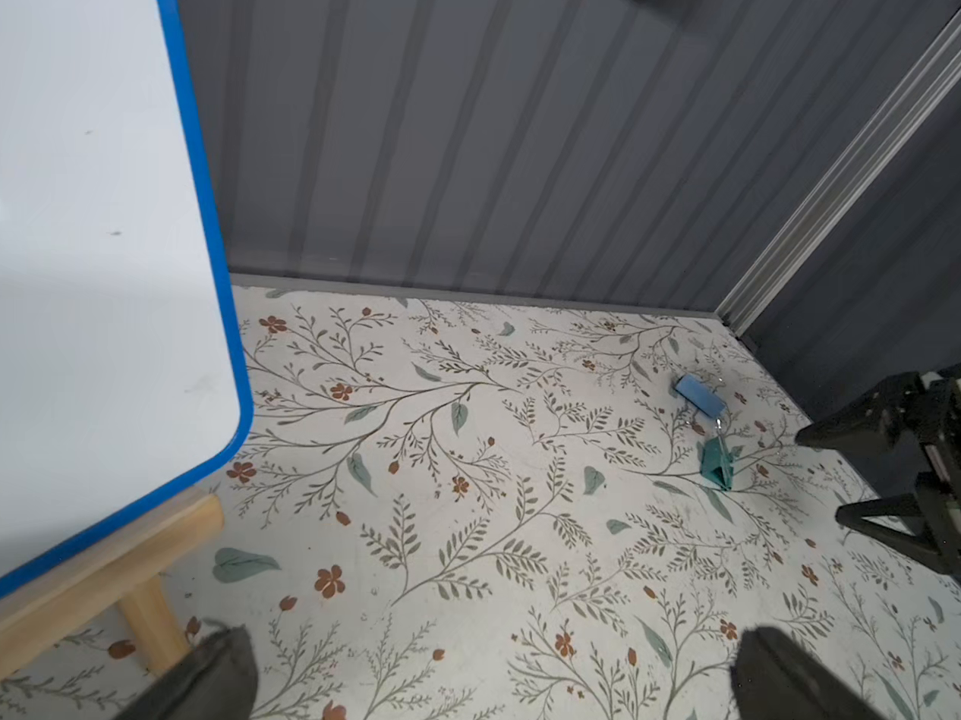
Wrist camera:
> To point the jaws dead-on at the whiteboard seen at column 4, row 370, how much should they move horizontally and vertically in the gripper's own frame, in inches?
5 inches to the left / 1 inch up
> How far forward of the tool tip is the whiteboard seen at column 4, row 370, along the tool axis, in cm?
6 centimeters
